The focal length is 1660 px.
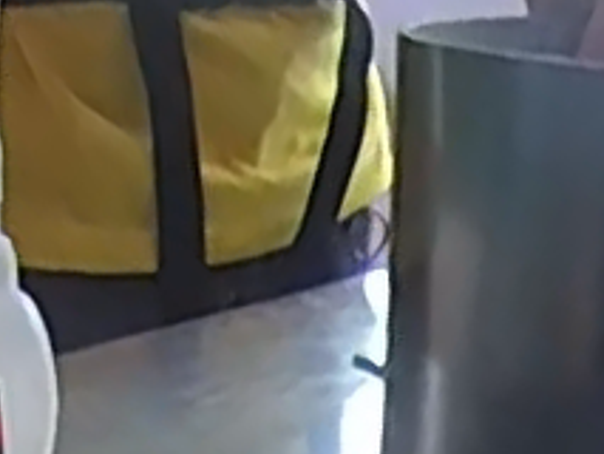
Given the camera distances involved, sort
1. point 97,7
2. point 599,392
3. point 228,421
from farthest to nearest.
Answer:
point 97,7
point 228,421
point 599,392

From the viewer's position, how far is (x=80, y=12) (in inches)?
30.75

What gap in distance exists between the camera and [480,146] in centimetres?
47.9

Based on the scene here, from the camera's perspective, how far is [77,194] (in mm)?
776

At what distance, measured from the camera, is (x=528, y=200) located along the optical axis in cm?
47.4

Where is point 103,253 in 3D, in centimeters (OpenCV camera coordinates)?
(-9.5, 1.3, 79.4)

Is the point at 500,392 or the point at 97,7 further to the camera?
the point at 97,7

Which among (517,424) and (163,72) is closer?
(517,424)

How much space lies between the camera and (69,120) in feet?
2.486

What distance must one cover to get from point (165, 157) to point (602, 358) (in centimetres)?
38.0

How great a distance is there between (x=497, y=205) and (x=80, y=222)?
34.2cm

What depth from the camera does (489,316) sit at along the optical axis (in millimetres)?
490

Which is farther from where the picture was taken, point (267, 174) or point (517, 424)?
point (267, 174)

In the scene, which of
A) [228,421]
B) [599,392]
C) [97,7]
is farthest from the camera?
[97,7]

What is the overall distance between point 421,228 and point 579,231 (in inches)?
2.11

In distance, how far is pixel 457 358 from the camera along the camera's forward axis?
0.498 m

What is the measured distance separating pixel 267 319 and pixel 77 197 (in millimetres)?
112

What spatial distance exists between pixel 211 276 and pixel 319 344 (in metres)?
0.102

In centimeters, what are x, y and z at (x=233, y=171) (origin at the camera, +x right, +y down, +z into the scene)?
(-3.4, -2.8, 83.9)

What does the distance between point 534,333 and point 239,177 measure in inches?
14.68

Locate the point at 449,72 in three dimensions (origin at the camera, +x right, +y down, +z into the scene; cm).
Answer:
(4.3, -4.5, 48.2)

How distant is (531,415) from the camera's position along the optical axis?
1.605 ft

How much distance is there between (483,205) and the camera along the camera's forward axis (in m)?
0.484
